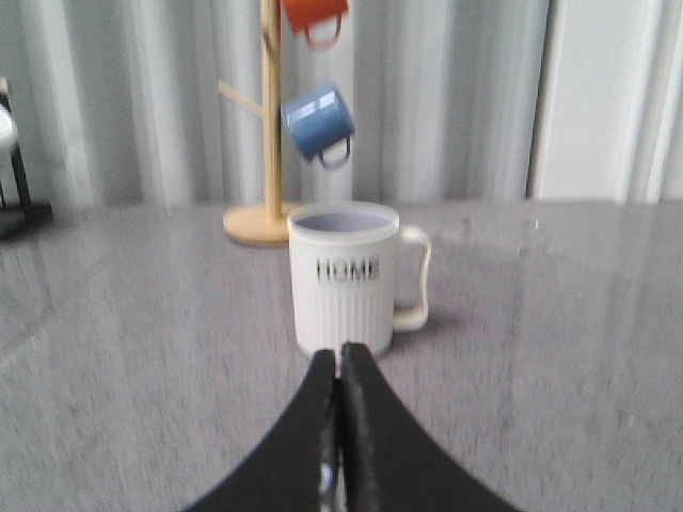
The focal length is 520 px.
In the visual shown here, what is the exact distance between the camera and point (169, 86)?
0.747 metres

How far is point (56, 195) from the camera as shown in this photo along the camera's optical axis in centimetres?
79.9

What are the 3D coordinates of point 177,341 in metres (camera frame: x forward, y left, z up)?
(0.413, 0.126, -0.077)

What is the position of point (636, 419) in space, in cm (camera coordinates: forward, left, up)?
(32.1, -18.1, -10.7)

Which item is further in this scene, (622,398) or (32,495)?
(622,398)

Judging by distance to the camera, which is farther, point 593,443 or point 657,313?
point 657,313

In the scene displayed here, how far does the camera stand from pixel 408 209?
0.771m

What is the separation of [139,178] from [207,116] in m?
0.146

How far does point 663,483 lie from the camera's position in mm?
273

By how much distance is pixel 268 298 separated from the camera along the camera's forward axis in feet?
1.604

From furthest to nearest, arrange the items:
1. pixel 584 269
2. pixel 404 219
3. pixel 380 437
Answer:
pixel 404 219, pixel 584 269, pixel 380 437

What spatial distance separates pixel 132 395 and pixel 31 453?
66 mm

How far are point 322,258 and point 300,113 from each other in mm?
297

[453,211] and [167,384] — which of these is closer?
[167,384]

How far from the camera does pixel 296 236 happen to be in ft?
1.188

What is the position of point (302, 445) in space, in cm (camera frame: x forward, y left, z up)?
(7.6, 0.5, -2.9)

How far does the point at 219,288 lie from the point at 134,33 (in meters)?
0.430

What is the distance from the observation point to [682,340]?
409 millimetres

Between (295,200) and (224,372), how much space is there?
0.496 metres

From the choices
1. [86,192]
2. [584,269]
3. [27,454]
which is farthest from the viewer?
[86,192]

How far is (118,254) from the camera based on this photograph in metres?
0.601

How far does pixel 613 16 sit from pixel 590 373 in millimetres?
558

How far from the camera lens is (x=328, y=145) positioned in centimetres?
62.2
